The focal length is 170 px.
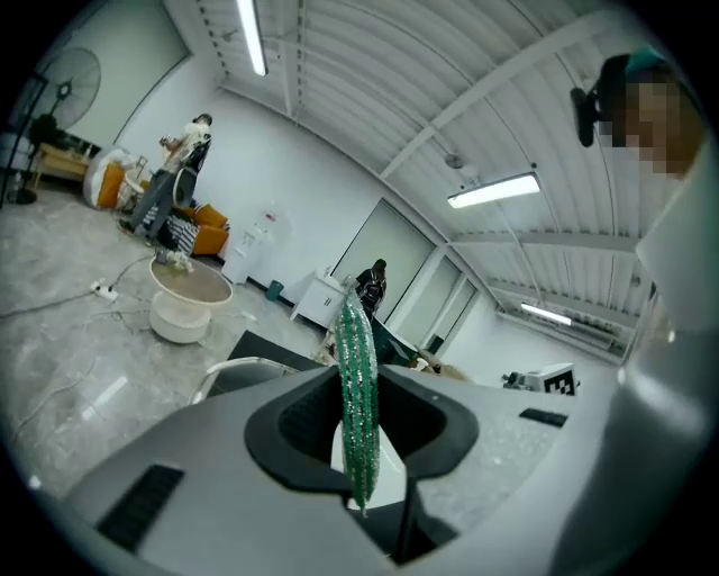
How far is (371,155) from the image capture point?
244.3 centimetres

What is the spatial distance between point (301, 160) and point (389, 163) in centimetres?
146.0

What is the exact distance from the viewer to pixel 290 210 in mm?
2523

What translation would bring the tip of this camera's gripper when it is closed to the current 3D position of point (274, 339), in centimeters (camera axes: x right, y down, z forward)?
(-88.8, 52.9, 157.1)

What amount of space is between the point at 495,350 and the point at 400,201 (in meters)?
4.626

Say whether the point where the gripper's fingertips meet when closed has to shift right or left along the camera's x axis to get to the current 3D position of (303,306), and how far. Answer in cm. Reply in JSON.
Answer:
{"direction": "left", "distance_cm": 76.6}

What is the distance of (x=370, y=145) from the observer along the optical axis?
2220 mm

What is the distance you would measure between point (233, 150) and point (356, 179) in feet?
7.343

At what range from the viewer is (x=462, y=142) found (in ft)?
4.325

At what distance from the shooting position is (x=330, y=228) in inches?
108.50

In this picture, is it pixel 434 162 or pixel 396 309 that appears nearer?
pixel 434 162

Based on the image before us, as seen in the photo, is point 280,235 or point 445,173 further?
point 280,235

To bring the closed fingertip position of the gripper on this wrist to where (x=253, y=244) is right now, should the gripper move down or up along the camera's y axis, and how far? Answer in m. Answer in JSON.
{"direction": "up", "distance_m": 0.628}

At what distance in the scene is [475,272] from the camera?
11.266 feet

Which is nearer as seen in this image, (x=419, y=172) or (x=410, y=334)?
(x=419, y=172)

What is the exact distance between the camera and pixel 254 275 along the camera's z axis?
2.538 meters

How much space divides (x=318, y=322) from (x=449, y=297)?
303.9 cm

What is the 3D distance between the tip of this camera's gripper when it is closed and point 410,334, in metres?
3.922

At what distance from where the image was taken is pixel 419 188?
100.41 inches

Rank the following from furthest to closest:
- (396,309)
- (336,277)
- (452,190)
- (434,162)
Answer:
(396,309) → (336,277) → (452,190) → (434,162)

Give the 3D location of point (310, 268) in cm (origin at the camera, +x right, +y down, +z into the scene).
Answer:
(-76.7, -28.6, 277.9)

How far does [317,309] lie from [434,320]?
279.3 cm

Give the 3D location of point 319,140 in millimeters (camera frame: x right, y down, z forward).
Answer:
(-635, -2520, 2372)

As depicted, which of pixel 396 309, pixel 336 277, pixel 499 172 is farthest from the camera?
pixel 396 309

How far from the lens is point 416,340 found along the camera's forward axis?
3.758 metres

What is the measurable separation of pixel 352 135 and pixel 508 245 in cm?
311.1

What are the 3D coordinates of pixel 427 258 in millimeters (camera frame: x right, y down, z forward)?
(1524, -582, 3449)
